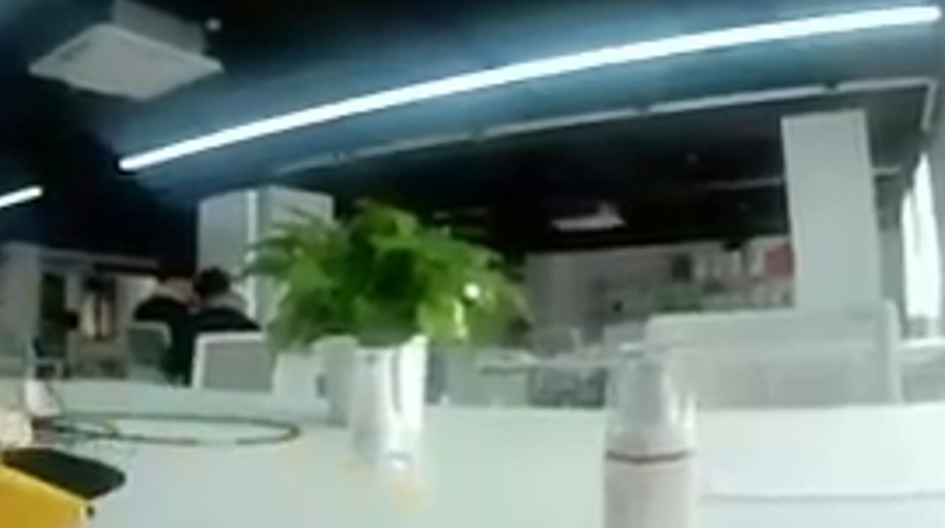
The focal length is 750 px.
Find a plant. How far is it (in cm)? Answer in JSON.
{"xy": [379, 277], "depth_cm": 94.8}
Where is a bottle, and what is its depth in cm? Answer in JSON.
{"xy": [649, 470], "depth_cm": 25.7}
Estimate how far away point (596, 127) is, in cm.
504.3
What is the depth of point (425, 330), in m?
0.972
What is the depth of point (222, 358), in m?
2.871
